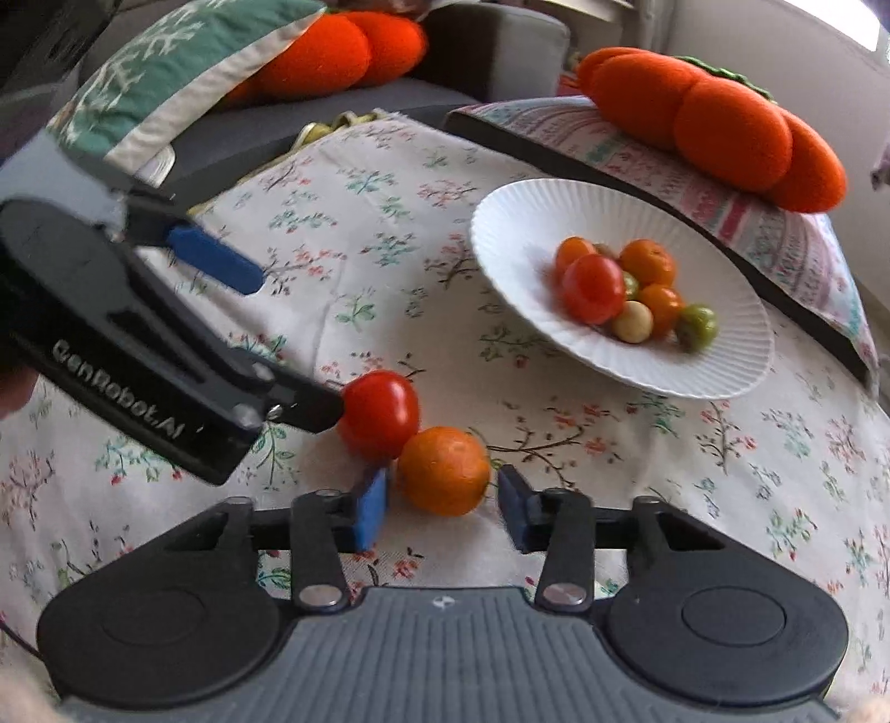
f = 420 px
- Length of the straight line joining the orange fruit at pixel (443, 473) and the green fruit at pixel (696, 327)?
a. 17.6 cm
b. 34.4 cm
- a
- Length of the straight line joining the white ribbed plate at pixel (517, 227) and the floral cloth at pixel (356, 227)?
a. 38.8 cm
b. 12.1 cm
c. 69.4 cm
d. 21.7 cm
- b
- How wide must the gripper open to fit around the orange fruit at pixel (443, 473)?
a. 9.6 cm
b. 3.1 cm
c. 17.0 cm
d. 5.5 cm
- b
- Estimate depth: the green fruit at pixel (696, 327).
a. 20.8 cm
b. 30.5 cm
c. 45.0 cm
d. 66.1 cm
- a
